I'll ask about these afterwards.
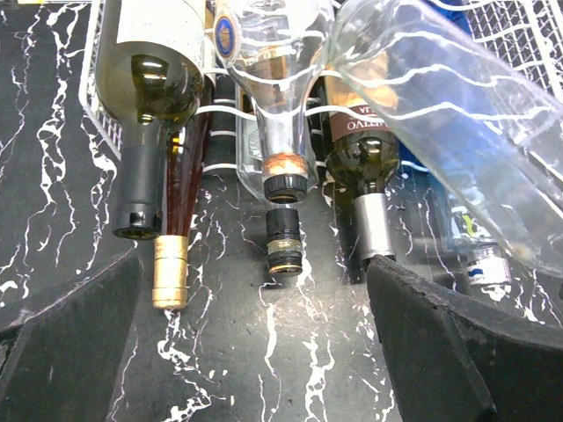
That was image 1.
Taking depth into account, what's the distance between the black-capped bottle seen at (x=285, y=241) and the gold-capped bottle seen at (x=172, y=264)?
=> 9.9 cm
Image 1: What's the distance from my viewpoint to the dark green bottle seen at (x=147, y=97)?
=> 24.7 cm
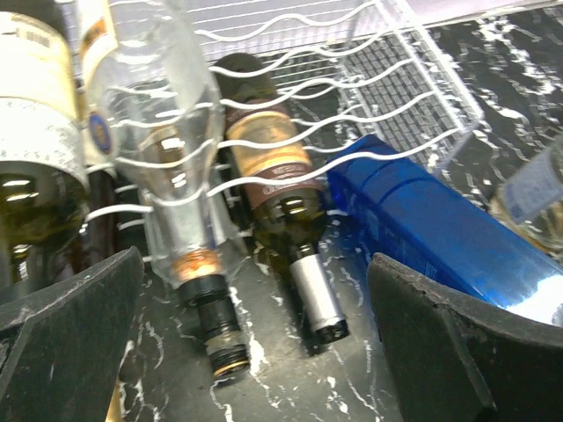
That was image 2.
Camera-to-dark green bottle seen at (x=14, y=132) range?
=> 20.0 cm
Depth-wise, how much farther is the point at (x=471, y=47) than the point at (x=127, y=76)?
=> 33.0 cm
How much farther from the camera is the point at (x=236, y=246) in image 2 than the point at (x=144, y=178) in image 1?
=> 14.0 cm
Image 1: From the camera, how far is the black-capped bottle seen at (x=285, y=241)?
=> 32.1 cm
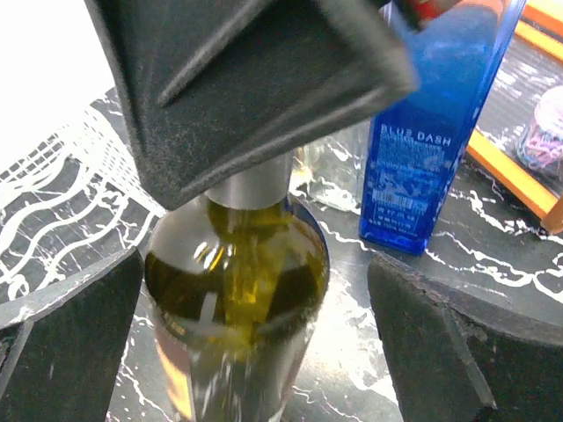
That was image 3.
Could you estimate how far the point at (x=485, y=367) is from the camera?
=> 7.4 cm
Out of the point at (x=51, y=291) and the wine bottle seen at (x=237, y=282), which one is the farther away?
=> the wine bottle seen at (x=237, y=282)
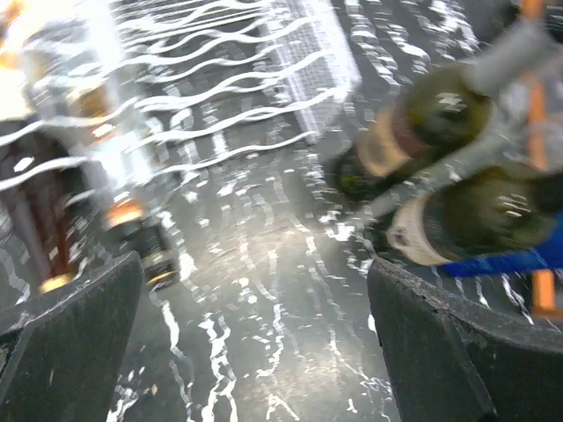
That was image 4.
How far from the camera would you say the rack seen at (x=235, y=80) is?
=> 48.4 cm
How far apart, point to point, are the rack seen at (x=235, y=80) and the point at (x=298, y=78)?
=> 8.5 cm
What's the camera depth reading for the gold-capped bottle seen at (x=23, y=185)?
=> 34.6 cm
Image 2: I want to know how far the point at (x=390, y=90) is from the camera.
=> 50.1 cm
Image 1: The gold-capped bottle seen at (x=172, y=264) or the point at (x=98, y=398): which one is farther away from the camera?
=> the gold-capped bottle seen at (x=172, y=264)
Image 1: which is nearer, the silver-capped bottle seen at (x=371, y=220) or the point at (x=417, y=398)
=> the point at (x=417, y=398)
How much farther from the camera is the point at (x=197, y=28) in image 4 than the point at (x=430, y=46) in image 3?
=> 28.6 cm
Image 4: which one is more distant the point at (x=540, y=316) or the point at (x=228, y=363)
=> the point at (x=540, y=316)
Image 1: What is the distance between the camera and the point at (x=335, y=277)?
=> 37.7 cm
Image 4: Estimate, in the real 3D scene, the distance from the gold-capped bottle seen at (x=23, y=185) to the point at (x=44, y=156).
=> 3.4 cm
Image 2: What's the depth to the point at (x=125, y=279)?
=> 13.1 cm
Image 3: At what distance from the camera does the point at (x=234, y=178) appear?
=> 11.2 cm
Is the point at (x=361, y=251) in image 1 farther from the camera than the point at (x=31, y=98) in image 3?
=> no
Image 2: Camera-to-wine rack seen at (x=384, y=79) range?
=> 50.7 cm
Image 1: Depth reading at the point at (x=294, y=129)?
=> 26.4 cm
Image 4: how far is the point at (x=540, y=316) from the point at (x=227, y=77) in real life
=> 50.0 cm
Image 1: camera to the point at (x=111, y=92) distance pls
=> 24.4 cm
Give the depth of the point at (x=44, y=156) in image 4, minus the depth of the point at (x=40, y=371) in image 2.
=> 28.1 cm
